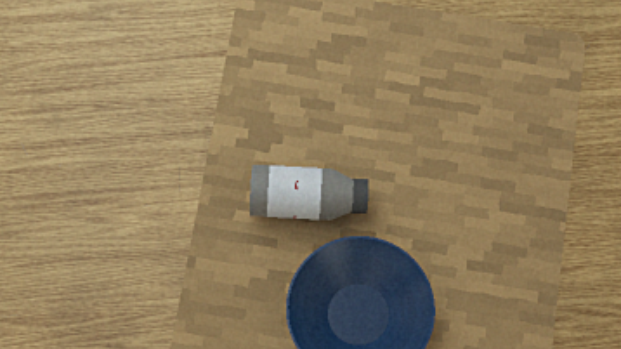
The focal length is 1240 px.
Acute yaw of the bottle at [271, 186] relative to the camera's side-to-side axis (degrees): 3 deg
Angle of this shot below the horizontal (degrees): 74 deg
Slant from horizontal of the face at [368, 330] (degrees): 1 deg
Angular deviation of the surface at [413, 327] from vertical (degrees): 50 deg
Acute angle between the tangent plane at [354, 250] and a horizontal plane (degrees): 41 deg
